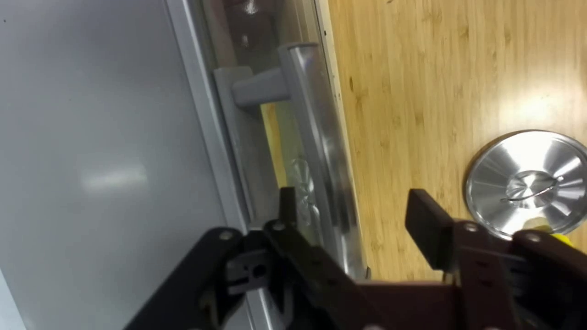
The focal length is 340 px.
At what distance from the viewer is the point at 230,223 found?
0.177m

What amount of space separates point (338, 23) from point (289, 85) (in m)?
0.272

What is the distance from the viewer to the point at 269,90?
0.493 ft

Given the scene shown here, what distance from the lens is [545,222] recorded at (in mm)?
365

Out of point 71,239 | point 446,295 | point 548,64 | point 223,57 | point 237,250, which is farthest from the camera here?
point 548,64

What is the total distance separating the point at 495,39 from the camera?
339 millimetres

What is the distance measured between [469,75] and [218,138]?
0.987 ft

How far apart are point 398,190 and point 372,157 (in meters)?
0.050

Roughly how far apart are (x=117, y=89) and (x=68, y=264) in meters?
0.127

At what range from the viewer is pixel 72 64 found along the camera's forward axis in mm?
177

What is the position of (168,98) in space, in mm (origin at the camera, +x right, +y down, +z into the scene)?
(-62, -34, 167)

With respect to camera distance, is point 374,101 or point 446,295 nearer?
point 446,295

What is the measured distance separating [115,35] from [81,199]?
0.323 feet

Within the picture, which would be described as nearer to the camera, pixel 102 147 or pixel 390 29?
pixel 102 147

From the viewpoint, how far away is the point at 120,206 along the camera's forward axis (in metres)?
0.193

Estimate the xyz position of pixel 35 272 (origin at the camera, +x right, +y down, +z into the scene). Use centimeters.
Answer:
(-17.7, 7.2, 23.1)

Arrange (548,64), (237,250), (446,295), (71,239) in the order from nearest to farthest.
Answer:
(446,295) < (237,250) < (71,239) < (548,64)

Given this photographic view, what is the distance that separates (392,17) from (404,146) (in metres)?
0.141

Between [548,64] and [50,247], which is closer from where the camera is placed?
[50,247]

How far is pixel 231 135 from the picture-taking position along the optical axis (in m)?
0.169

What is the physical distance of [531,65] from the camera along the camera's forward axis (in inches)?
13.23

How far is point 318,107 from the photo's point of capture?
137mm

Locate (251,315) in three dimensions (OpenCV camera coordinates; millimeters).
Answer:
(-23, 82, 185)
